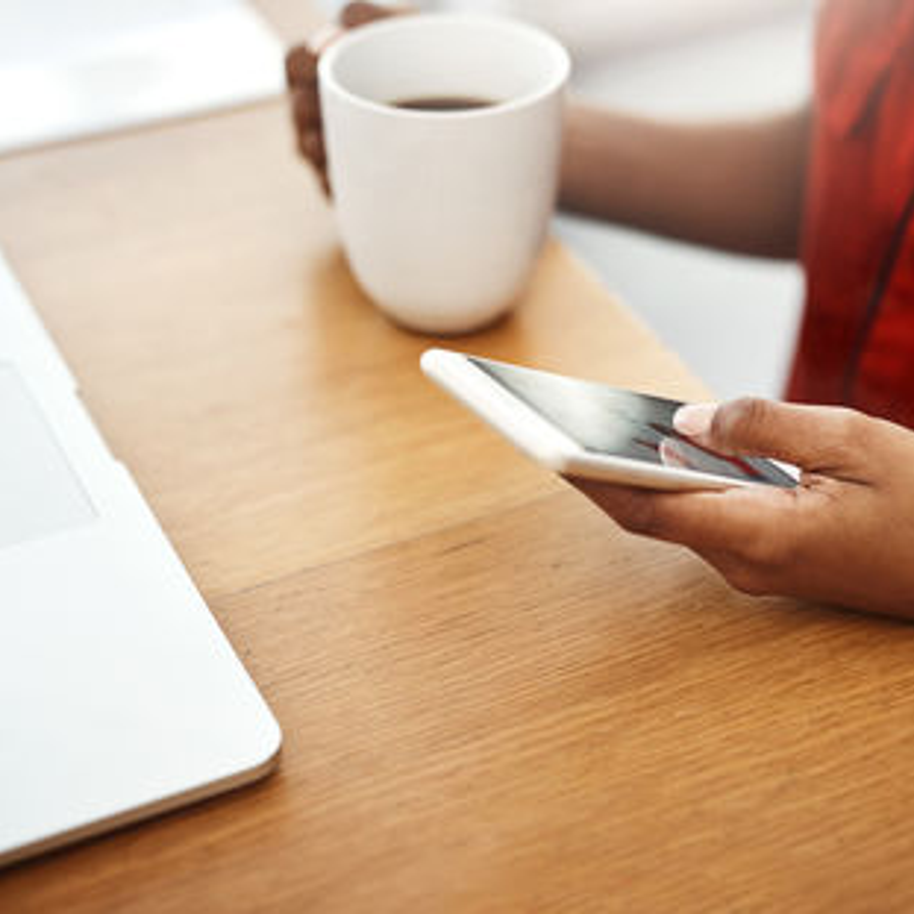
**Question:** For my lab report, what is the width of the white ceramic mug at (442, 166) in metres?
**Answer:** 0.080

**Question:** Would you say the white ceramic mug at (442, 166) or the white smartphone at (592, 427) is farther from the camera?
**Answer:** white ceramic mug

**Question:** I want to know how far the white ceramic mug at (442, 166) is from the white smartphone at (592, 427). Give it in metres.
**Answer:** 0.140

